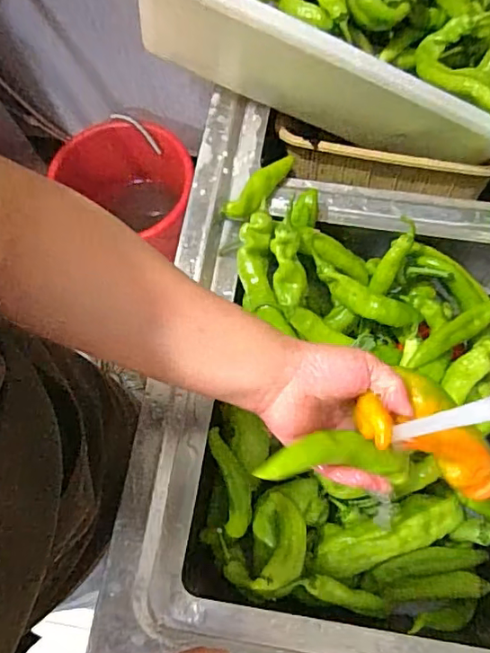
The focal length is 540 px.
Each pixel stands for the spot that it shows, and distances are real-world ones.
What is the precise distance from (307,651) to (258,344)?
0.29 metres

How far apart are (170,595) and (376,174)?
0.53m

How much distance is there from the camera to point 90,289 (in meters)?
0.34

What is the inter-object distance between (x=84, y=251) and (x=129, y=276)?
30 mm

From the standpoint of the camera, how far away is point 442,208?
0.59 m

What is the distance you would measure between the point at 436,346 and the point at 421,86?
25.7 cm

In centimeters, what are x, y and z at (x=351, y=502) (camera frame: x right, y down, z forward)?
(11.9, 19.8, 57.0)

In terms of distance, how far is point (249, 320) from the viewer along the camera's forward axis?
369 mm

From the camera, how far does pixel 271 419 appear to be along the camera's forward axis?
0.37 metres

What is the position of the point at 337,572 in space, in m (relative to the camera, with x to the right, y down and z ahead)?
(0.094, 0.252, 0.518)

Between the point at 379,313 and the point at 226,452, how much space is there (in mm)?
210

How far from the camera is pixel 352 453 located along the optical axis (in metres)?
0.38

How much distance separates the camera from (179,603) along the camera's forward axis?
48.1cm

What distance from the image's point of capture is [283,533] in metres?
0.51

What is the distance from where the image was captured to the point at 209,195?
62.3 cm

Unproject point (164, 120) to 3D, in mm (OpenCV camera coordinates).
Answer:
(-180, -458, 1291)

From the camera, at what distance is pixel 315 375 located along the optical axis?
0.37 m
